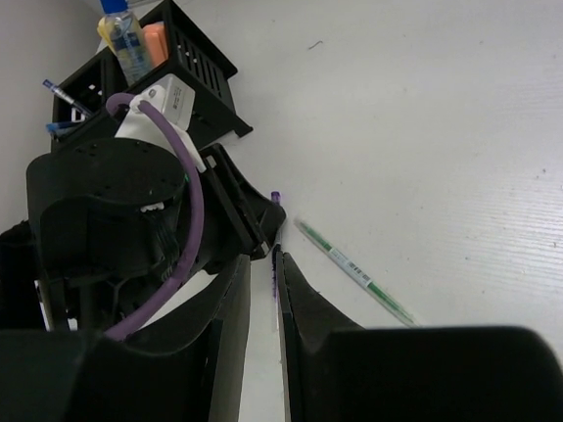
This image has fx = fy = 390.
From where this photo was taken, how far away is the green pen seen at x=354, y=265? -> It's 346 millimeters away.
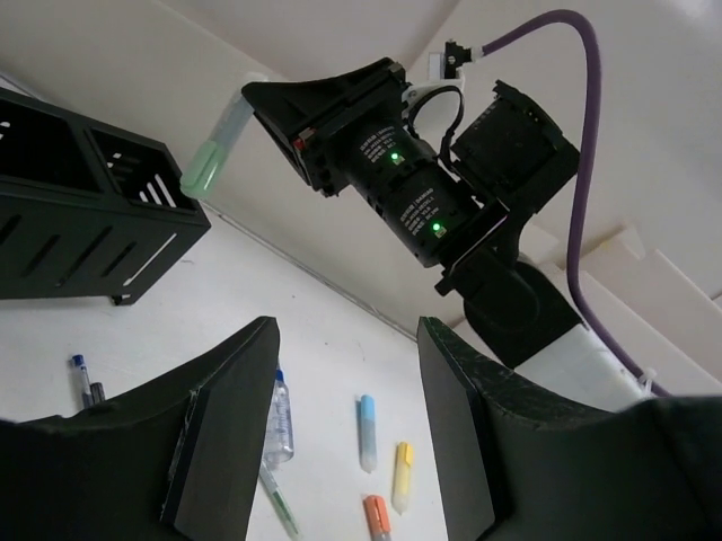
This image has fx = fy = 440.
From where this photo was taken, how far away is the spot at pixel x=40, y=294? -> It's 345 millimeters away.
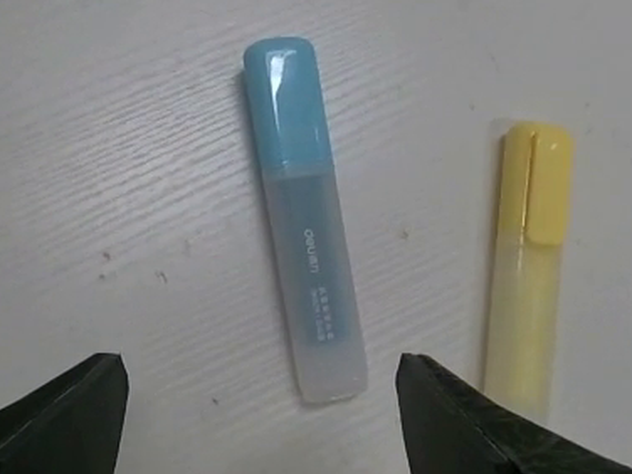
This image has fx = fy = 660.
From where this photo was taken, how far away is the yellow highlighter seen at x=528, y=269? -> It's 237 millimeters away.
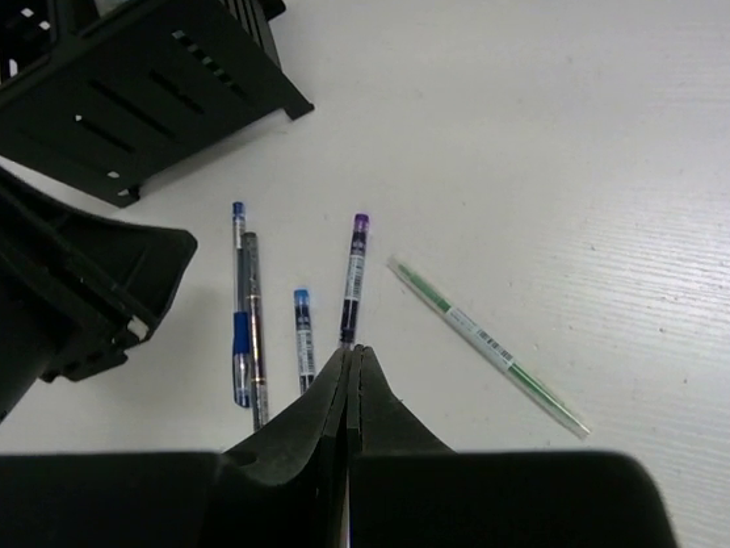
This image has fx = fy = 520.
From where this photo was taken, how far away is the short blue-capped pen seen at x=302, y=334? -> It's 344 millimeters away.
